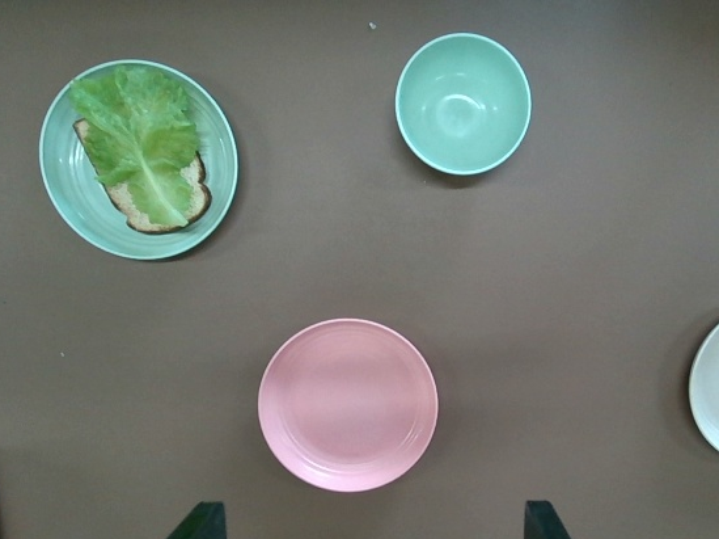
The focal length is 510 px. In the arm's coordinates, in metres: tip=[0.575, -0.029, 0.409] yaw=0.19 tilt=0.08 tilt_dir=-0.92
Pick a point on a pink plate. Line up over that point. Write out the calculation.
Pink plate: pixel (347, 390)
Where the gripper would land: (387, 318)
Gap right in the picture ≈ -0.048 m
Gap up in the picture ≈ -0.080 m
Picture right, in the arm's axes = (cos(yaw), sin(yaw)) = (cos(0.19), sin(0.19)) = (0.982, 0.189)
Picture up, in the arm's axes = (-sin(yaw), cos(yaw)) = (-0.189, 0.982)
Move = gap right * picture right + gap up * picture up = -0.048 * (0.982, 0.189) + (-0.080) * (-0.189, 0.982) = (-0.032, -0.088) m
New position = tip + move = (0.575, -0.029) + (-0.032, -0.088) = (0.543, -0.117) m
Distance to move = sqrt((-0.032)^2 + (-0.088)^2) = 0.094 m
Already lined up (within 0.02 m)? 0.094 >= 0.02, so no
